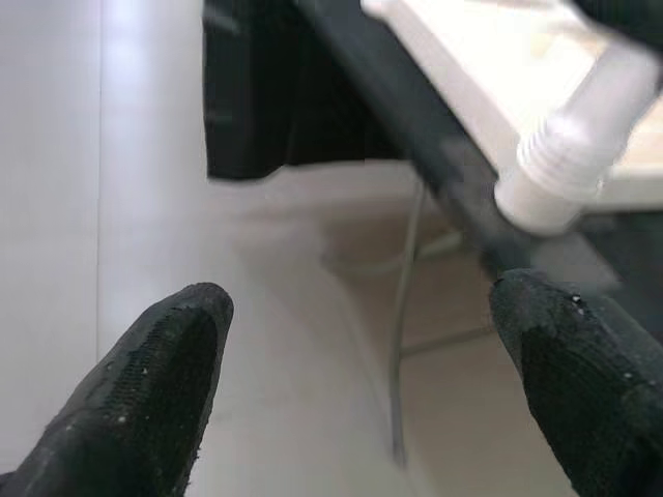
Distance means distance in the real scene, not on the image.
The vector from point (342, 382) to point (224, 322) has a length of 76.5 centimeters.
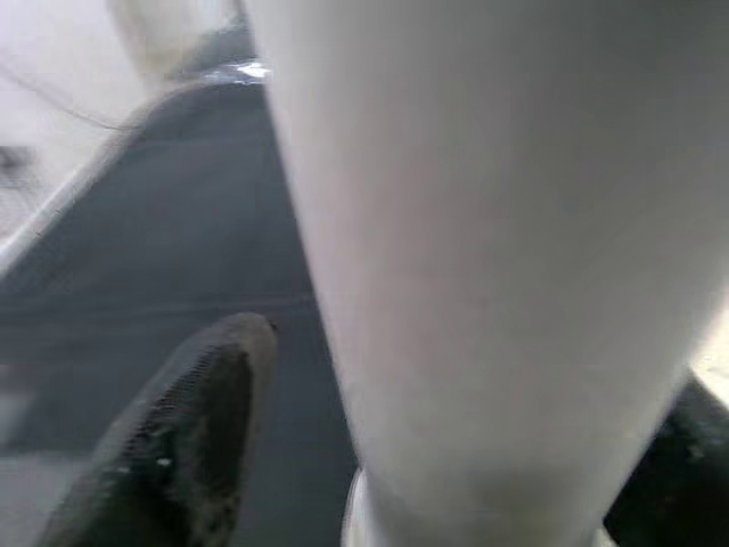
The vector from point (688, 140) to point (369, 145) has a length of 2.6 centimeters.
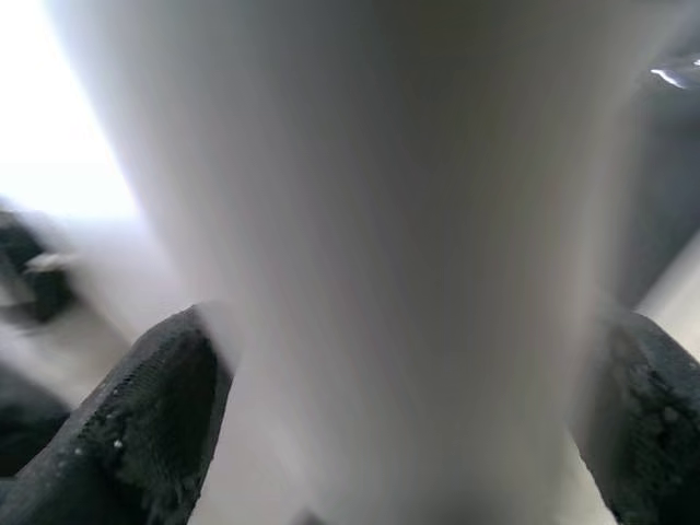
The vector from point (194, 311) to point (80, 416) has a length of 2.8 centimeters.
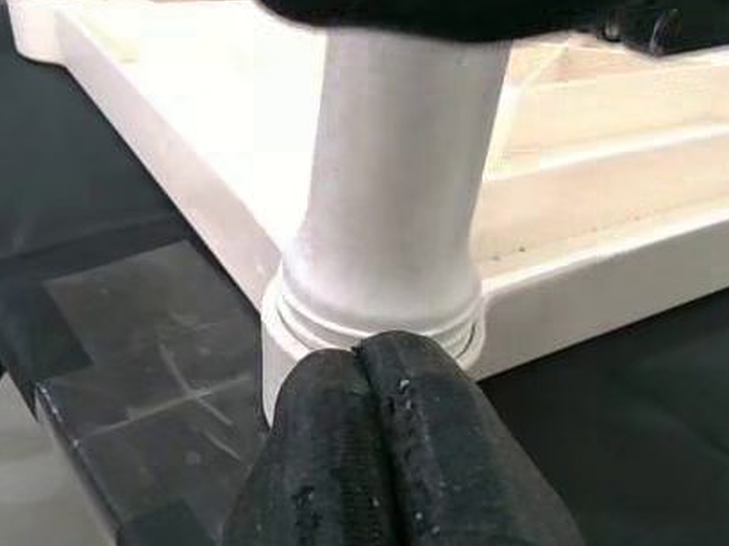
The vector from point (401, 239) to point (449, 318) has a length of 2.1 centimeters.
